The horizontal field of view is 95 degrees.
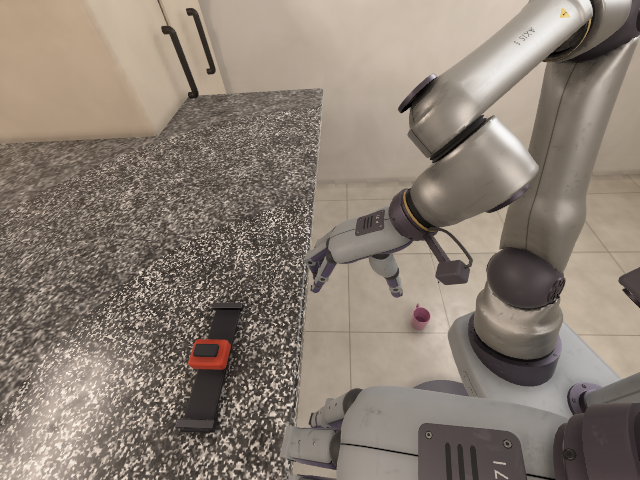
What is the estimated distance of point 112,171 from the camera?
0.95 m

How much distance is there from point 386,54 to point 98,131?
4.675 ft

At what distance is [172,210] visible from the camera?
31.63 inches

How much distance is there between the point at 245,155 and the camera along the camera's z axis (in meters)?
0.95

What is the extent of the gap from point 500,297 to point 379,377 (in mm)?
976

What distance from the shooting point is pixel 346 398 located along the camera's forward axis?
17.4 cm

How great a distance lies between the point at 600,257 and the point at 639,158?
0.94 meters

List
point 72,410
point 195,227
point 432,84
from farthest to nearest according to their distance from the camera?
1. point 195,227
2. point 72,410
3. point 432,84

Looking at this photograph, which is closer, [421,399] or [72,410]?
[421,399]

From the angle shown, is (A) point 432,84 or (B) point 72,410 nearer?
(A) point 432,84

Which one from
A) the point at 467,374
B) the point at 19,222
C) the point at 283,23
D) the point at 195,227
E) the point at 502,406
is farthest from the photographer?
the point at 283,23

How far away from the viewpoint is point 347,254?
1.233 ft

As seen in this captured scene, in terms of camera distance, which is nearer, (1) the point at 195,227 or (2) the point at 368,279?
(1) the point at 195,227

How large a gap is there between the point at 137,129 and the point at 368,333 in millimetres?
1330

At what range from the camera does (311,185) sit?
831 mm

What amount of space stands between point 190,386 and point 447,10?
1.87 metres

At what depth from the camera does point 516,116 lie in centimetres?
182.0

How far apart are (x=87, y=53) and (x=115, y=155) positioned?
0.986 ft

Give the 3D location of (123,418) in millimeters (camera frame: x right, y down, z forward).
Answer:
(-319, 290, 475)

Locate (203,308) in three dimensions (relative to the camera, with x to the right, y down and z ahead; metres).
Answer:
(-0.238, 0.140, 0.597)

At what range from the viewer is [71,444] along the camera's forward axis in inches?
17.99

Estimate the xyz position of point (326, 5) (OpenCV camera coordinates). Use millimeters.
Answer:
(32, -1158, 1445)

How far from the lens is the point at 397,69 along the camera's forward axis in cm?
164.8
